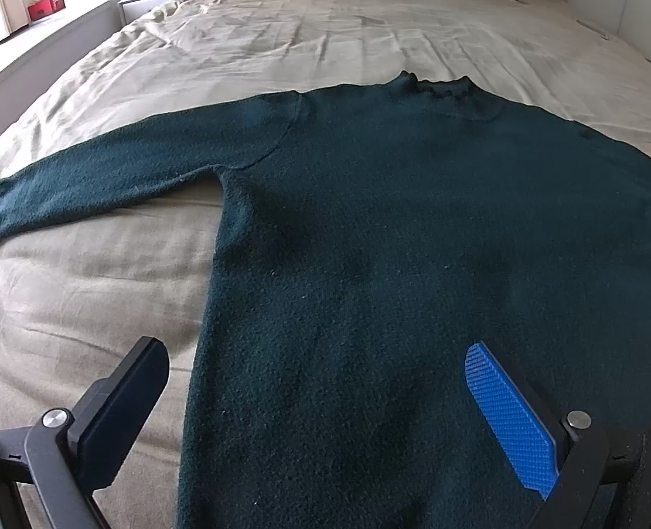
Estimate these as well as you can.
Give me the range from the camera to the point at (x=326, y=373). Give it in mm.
about 216 millimetres
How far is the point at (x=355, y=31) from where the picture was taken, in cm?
about 61.0 centimetres
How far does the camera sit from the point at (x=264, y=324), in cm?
about 23.4 centimetres
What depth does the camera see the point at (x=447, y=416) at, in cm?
about 19.9 centimetres
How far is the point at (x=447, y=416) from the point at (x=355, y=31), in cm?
about 69.1 centimetres
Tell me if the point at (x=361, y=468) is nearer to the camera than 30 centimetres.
yes
